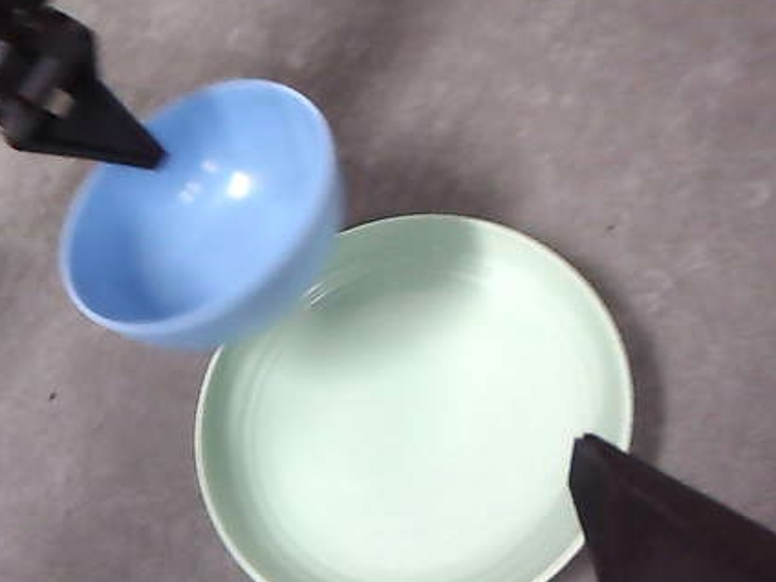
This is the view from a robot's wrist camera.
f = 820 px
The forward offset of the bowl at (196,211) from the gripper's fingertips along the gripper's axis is thirty centimetres.
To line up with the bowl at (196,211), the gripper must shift left.
